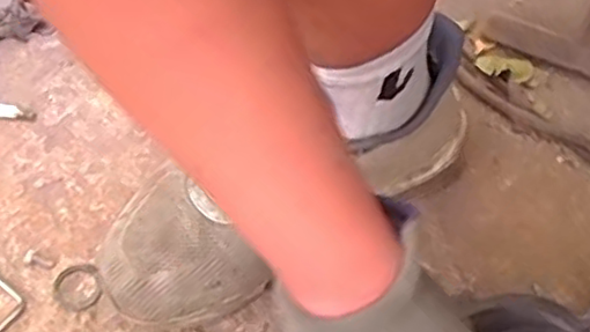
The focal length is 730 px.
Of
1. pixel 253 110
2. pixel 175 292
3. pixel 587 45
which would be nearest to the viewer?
pixel 253 110

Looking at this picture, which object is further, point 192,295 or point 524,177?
point 524,177

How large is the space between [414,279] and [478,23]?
0.448 metres

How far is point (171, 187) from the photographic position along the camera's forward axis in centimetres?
52.3

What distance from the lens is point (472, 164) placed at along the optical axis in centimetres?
62.0

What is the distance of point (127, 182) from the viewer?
0.596 meters

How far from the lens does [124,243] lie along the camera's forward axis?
500mm

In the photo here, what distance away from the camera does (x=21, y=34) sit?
2.294 ft

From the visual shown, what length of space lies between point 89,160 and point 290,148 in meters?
0.368

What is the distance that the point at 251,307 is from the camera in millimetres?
533

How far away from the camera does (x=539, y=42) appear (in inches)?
27.07

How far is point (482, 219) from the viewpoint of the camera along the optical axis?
585 millimetres

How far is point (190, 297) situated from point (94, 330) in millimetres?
88

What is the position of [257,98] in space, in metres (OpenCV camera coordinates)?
(-0.014, -0.025, 0.272)

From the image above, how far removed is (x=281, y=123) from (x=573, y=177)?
0.407 meters

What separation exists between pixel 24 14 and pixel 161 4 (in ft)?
1.634

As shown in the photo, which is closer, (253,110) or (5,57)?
(253,110)

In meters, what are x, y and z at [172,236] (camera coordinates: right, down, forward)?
(-0.083, 0.048, 0.492)

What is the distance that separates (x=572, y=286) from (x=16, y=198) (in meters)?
0.438

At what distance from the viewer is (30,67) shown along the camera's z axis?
2.197 feet

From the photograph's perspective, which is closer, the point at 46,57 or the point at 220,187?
the point at 220,187

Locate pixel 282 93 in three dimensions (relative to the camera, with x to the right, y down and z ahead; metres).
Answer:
(-0.005, -0.028, 0.277)

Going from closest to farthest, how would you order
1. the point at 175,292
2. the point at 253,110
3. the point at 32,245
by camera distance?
the point at 253,110 < the point at 175,292 < the point at 32,245
